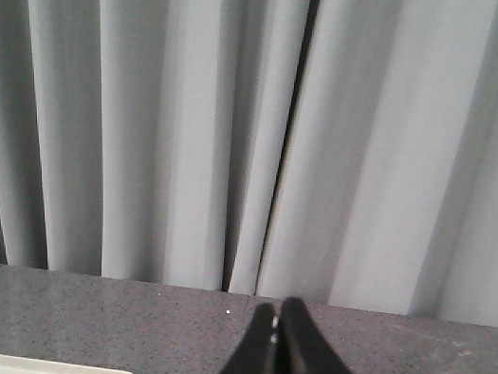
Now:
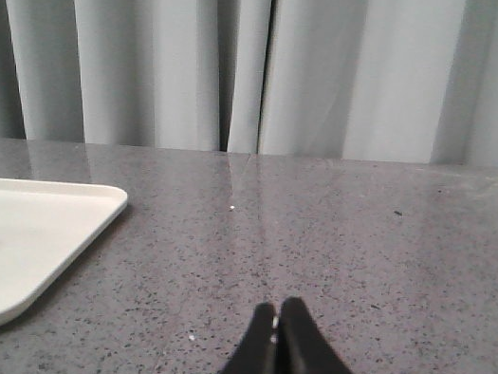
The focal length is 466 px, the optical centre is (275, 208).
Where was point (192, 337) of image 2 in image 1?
out of view
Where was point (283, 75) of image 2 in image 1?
[282, 237]
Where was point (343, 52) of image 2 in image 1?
[337, 216]
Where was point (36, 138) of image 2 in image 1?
[57, 267]
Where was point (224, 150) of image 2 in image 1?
[225, 291]
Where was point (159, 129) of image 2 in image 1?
[169, 265]
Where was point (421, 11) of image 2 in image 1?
[407, 197]
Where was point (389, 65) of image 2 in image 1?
[376, 232]
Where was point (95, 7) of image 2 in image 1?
[122, 170]
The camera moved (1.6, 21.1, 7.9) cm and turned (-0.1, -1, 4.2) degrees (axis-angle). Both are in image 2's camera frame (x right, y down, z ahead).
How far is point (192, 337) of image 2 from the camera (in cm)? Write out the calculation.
Match in image 1: out of view, so can't triangulate
Depth ≈ 26.7 cm
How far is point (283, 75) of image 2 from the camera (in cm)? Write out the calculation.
Match in image 1: (282, 237)
Lens distortion: small
Without the rotation = (282, 237) rotated by (0.1, 1, -4.2) degrees = (292, 235)
Disparity in y = 235 − 75 = 160 px
Pixels from centre = 235 − 208 = 27 px
Depth = (focal length × move down − pixels from centre × move ahead) ÷ disparity = (466 × 21.1 − 27 × 7.9) ÷ 160 = (9832.6 − 213.3) ÷ 160 = 9619.3 ÷ 160 = 60.1 cm
